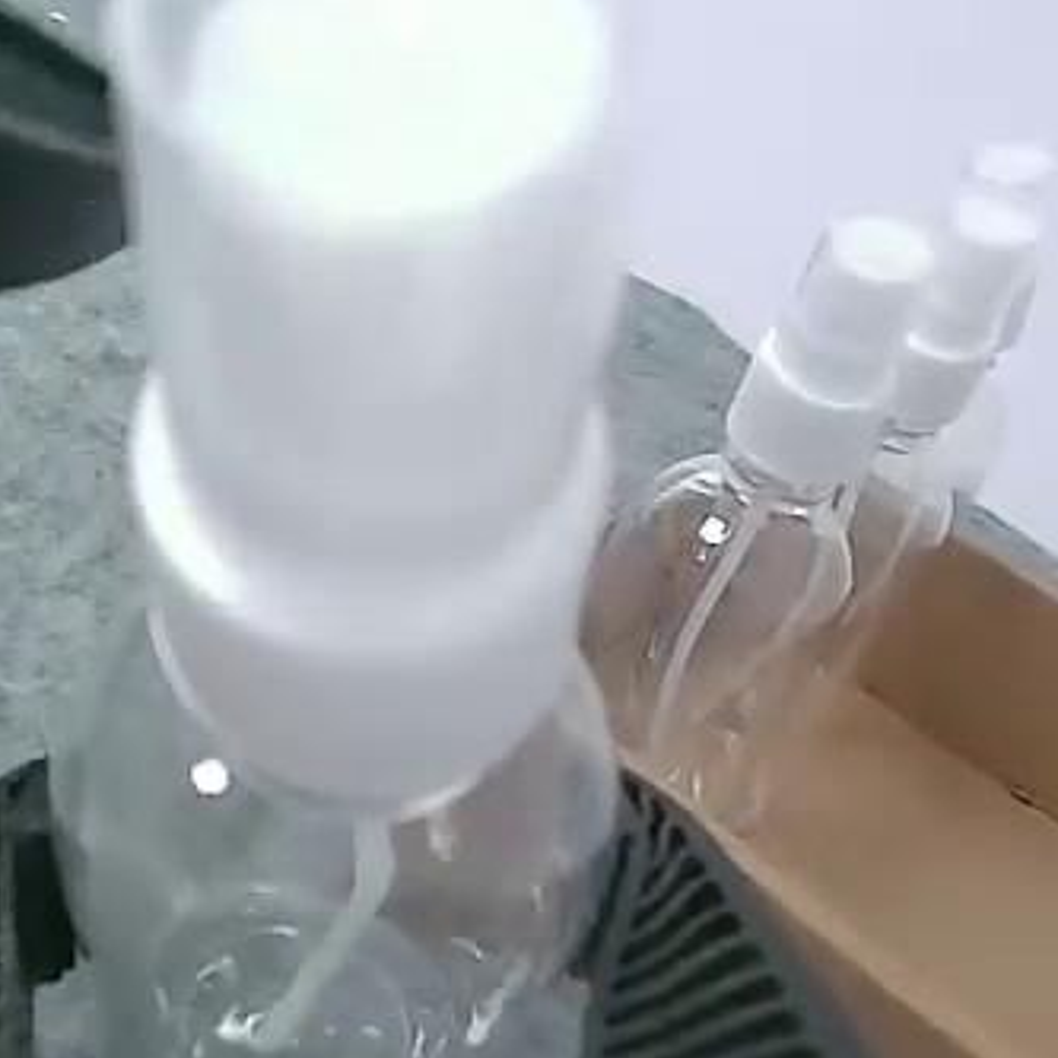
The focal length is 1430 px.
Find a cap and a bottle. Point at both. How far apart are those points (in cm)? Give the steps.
Cap: pixel (805, 417), depth ≈ 27.1 cm
Bottle: pixel (725, 567), depth ≈ 28.3 cm
Offset across the image ≈ 3.1 cm
Depth offset = 28.3 − 27.1 = 1.2 cm
Straight-line distance = √(offset across the image² + depth offset²) = √(3.1² + 1.2²) = 3.3 cm
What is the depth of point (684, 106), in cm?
58.5
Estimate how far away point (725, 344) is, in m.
0.57
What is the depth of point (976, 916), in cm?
34.2
